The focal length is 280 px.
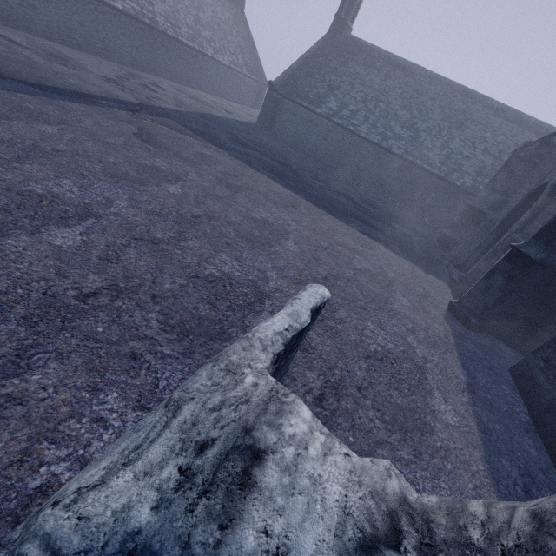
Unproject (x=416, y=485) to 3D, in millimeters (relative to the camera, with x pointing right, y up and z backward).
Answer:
(1673, -2502, -3357)

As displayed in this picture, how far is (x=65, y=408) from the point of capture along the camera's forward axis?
253 cm

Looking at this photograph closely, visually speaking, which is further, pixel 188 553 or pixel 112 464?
pixel 112 464

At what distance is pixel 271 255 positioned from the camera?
21.0ft

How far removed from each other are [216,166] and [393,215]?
11.2m

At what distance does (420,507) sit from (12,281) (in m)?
4.38

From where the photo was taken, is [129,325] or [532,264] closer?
[129,325]

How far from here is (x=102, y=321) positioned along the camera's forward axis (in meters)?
3.35

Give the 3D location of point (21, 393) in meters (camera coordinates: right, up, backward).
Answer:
(-2.29, -1.03, -2.48)

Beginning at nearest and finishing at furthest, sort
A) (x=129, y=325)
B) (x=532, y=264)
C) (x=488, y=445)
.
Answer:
(x=129, y=325) < (x=488, y=445) < (x=532, y=264)

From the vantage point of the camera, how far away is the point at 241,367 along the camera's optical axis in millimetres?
1470

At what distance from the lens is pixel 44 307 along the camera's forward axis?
319 cm

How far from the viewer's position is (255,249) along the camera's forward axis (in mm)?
6332

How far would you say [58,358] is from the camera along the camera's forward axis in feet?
9.30

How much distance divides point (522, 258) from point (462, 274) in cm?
399

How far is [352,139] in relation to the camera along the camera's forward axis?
21.2m

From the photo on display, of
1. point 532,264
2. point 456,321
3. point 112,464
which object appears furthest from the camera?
point 456,321

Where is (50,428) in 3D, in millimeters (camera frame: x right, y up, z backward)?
(-1938, -1286, -2371)

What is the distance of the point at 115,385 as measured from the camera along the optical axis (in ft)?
9.36

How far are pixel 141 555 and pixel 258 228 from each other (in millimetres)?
6867

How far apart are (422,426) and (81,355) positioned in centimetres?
463

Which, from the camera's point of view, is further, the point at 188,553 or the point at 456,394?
the point at 456,394

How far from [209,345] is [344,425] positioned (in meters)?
2.05
